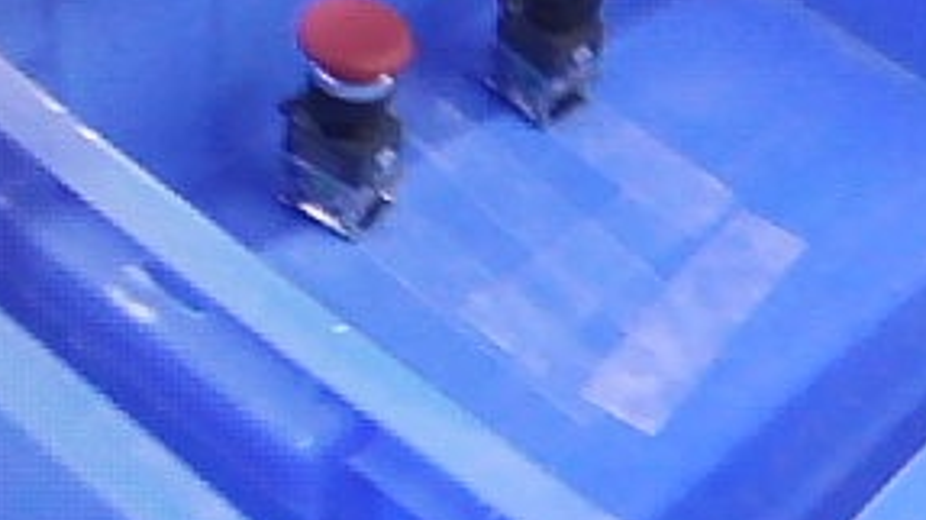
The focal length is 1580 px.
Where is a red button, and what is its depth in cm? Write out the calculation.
Pixel: (356, 40)
Edges: (298, 38), (411, 38)
Span in pixels = 411 - 298 = 113 px
True span: about 3.7 cm
Depth = focal length * true span / span in pixels = 1580 * 3.7 / 113 = 51.7 cm
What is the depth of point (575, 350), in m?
0.571
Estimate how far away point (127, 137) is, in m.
0.532
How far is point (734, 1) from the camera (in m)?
0.703
